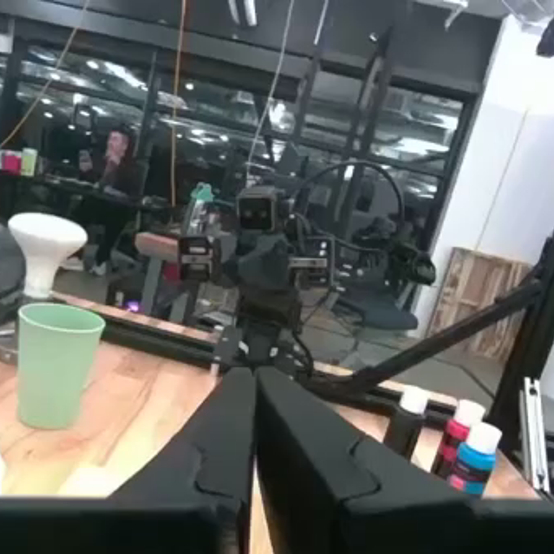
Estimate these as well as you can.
Input: Would you need to slide right to line up with the green cup?
A: No B: Yes
Output: A: No
Input: In the direction the fingers point, how far is the green cup ahead of the jaws?
A: 338 mm B: 716 mm
Output: A: 338 mm
Input: Is moving up or moving down in the wrist cam view what aims the gripper at the green cup?
A: down B: up
Output: A: down
